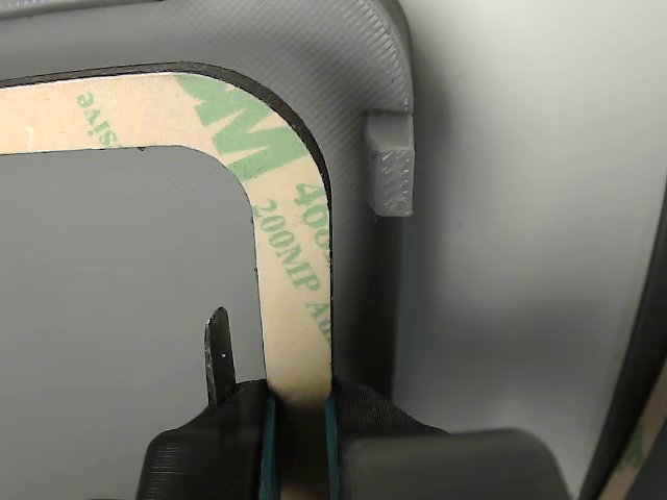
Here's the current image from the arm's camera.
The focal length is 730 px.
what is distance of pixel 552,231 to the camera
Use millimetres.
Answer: 200 mm
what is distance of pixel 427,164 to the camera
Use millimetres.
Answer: 194 mm
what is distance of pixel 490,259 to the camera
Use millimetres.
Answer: 207 mm
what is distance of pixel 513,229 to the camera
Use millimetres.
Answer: 201 mm
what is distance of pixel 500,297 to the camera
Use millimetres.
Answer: 212 mm
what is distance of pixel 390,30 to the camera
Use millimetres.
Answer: 128 mm
